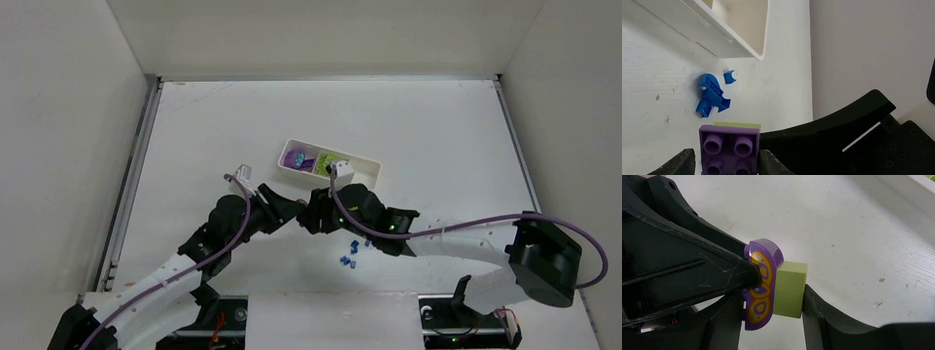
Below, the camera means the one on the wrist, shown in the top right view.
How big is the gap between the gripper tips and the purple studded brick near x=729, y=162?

0.005m

